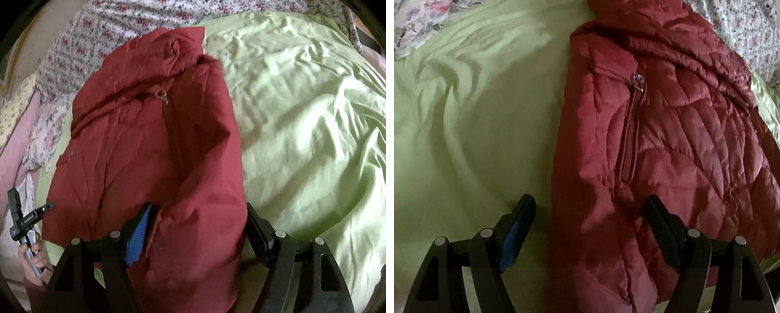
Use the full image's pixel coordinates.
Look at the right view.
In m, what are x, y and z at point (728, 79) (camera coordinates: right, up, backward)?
(0.266, 0.141, -0.231)

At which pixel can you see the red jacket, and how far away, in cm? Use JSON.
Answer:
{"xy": [671, 140], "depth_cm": 16.5}

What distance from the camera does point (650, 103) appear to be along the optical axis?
0.178 meters

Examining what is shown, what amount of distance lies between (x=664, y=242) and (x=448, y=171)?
166mm

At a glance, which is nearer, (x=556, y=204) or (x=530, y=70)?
(x=556, y=204)

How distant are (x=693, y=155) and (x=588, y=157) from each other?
12.9cm

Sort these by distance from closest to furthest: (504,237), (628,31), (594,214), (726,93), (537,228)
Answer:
(504,237), (594,214), (537,228), (628,31), (726,93)

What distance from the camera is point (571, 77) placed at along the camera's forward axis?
0.150 metres

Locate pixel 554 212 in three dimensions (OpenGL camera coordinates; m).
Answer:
(-0.019, -0.033, -0.102)

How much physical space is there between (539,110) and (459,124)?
0.084m

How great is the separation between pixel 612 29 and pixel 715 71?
0.196m

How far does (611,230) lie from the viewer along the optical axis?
9.4 cm

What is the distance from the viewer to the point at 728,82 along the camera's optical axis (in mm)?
237

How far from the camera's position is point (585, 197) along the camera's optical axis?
0.321 feet

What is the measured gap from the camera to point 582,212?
0.308 feet

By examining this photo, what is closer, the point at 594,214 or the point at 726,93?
the point at 594,214

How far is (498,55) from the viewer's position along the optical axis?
0.182 m

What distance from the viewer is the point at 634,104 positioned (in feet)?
0.567
